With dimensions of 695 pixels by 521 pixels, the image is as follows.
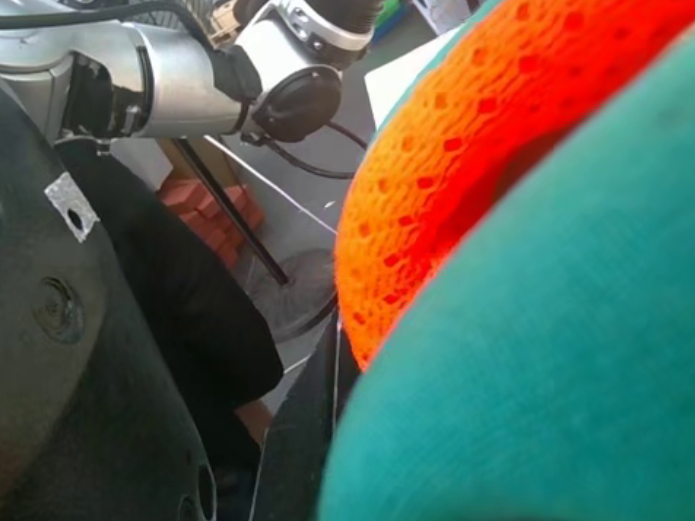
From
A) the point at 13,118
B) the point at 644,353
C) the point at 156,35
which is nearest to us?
the point at 644,353

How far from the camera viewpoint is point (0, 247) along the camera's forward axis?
0.183 meters

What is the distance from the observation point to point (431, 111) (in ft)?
0.203

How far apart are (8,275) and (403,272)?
0.161 meters

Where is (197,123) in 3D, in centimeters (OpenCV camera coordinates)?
(-9.0, -8.2, 35.0)

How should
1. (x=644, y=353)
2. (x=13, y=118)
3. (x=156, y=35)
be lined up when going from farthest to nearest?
(x=156, y=35) → (x=13, y=118) → (x=644, y=353)

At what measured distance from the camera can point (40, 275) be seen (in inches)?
7.63

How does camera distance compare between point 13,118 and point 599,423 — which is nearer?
point 599,423

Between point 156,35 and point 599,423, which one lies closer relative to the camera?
point 599,423

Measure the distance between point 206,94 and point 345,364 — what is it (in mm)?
306

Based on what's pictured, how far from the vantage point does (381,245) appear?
6.5cm

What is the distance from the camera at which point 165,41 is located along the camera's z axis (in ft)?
1.084

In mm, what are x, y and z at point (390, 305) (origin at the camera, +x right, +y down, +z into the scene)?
(5, 5, 67)

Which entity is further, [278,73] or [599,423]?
[278,73]

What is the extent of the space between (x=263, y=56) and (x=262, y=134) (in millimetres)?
50

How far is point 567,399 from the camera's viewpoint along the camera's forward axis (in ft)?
0.159

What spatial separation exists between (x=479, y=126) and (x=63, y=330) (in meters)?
0.177

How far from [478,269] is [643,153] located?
0.053 feet

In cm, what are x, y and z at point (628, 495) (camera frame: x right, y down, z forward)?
(2.5, 2.1, 4.9)

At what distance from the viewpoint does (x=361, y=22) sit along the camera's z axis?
37.3cm

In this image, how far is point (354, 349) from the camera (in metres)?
0.071

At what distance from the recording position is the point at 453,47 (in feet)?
0.206
